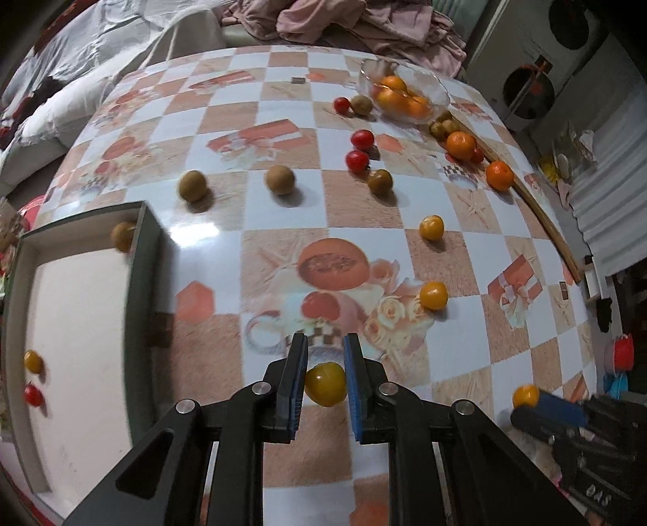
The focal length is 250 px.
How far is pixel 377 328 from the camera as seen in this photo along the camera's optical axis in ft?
0.565

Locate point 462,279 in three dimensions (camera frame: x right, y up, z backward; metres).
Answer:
(0.121, -0.003, -0.198)

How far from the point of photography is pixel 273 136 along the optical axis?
224 mm

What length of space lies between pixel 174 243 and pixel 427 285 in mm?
199

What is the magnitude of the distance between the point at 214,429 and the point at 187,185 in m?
0.178

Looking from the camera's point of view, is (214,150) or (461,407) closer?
(461,407)

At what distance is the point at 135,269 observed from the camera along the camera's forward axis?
128mm

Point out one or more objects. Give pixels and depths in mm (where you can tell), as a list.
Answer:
- brown fruit (122, 236): 142 mm
- long wooden stick (542, 217)
- red tomato (33, 395)
- yellow tomato (326, 383): 110 mm
- glass bowl (439, 87)
- grey tray (140, 259): 135 mm

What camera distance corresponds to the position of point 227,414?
0.213 feet

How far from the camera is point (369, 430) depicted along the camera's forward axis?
6.5 centimetres

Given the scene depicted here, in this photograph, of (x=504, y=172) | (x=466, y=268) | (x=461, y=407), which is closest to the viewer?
(x=461, y=407)

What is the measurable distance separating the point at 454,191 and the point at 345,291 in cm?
17.2

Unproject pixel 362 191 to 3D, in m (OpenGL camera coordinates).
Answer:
(0.033, 0.076, -0.213)

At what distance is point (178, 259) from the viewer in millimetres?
167

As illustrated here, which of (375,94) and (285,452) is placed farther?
(375,94)

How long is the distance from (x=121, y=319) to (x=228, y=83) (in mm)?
331

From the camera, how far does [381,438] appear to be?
6.6 centimetres

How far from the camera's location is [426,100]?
0.243 metres
